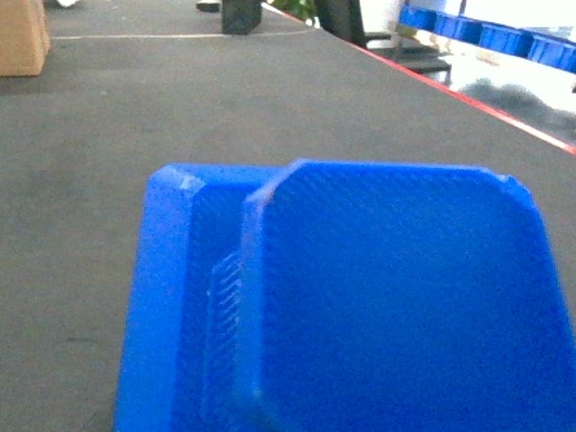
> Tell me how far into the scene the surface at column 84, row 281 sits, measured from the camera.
Around 448 millimetres
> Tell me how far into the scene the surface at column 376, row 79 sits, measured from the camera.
Around 1116 millimetres
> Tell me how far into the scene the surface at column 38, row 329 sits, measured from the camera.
Around 392 millimetres
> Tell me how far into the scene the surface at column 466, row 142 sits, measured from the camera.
Around 828 millimetres
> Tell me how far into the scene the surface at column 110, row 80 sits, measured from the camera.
Around 998 millimetres
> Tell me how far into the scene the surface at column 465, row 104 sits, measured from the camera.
Around 999 millimetres
